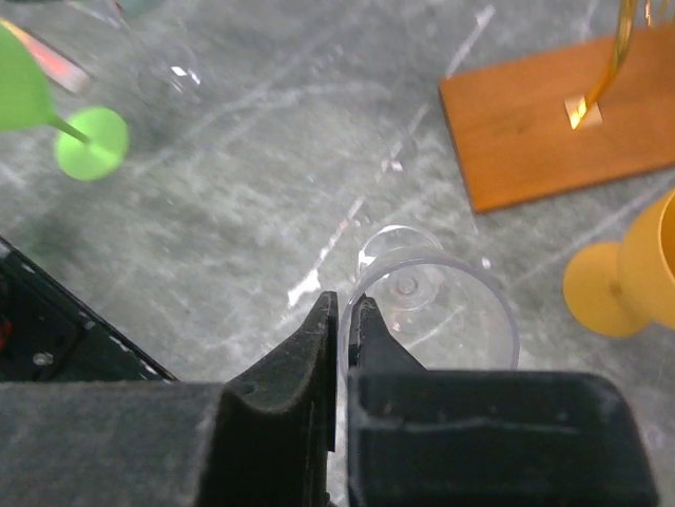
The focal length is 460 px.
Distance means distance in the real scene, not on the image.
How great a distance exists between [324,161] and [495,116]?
0.150 m

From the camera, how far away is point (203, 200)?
1.386 feet

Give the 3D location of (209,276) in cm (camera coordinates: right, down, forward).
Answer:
(-11.1, 2.0, 40.7)

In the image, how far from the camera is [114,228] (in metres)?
0.433

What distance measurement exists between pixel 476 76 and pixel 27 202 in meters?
0.432

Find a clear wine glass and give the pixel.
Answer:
[436, 306]

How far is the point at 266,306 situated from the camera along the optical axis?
1.286 feet

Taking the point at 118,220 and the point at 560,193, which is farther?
the point at 118,220

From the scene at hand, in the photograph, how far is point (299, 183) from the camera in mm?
409

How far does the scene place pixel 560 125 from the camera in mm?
356

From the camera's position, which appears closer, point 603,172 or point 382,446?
point 382,446

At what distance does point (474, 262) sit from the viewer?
367mm

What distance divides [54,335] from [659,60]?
560 mm

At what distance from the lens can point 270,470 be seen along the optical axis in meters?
0.051

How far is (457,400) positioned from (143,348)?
41.7 centimetres

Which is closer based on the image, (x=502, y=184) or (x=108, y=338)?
(x=502, y=184)

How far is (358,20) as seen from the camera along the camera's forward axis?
0.430 metres

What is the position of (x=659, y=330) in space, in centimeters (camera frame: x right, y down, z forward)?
(24.7, 5.9, 33.2)
